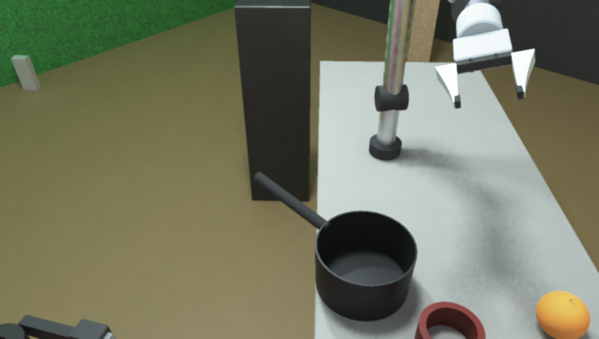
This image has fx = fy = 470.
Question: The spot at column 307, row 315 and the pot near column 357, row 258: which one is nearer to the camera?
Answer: The pot near column 357, row 258

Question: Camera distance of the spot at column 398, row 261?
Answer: 0.86 m

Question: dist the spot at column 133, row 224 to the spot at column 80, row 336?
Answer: 1.63 m

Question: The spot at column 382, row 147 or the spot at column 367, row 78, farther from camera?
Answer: The spot at column 367, row 78

